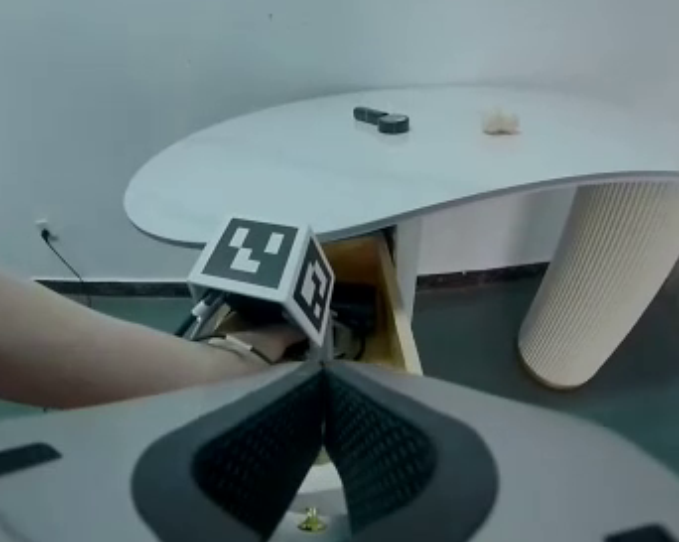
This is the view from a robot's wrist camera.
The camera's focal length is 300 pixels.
- At which pixel can you see the white curved tabletop, and how far away, in inches?
= (477, 155), 13.2 inches
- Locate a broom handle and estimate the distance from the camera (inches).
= No broom handle visible
